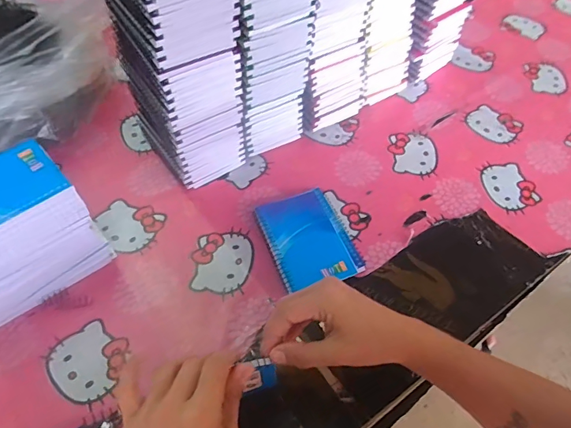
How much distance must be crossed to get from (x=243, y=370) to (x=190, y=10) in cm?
31.9

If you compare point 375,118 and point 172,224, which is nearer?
point 172,224

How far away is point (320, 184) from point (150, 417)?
37.1cm

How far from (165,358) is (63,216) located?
6.92 inches

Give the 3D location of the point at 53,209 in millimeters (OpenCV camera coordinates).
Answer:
(-221, -3, 433)

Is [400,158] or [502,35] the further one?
[502,35]

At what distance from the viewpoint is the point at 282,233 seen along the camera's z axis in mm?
529

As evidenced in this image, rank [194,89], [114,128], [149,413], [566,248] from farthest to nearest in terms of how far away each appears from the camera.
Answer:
1. [114,128]
2. [566,248]
3. [194,89]
4. [149,413]

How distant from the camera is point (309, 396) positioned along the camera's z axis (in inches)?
16.91

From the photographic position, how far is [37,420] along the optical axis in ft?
1.363

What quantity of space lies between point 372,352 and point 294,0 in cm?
36.5

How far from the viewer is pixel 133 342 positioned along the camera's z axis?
46.3cm

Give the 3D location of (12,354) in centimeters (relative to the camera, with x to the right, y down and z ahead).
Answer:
(-27.7, 14.5, 45.3)

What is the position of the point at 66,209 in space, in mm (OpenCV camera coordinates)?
(-213, -3, 441)

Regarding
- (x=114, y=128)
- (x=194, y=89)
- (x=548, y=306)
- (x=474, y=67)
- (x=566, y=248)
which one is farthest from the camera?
(x=548, y=306)

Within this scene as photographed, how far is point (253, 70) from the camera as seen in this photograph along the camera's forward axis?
50.4 centimetres

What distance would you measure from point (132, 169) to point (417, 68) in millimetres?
459

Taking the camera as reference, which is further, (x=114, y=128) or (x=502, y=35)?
(x=502, y=35)

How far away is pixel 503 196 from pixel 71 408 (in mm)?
579

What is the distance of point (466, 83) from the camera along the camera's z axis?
73.8cm

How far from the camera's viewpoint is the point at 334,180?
60.3 cm

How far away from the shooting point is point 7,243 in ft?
1.365

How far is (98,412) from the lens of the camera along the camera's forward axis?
0.418 meters
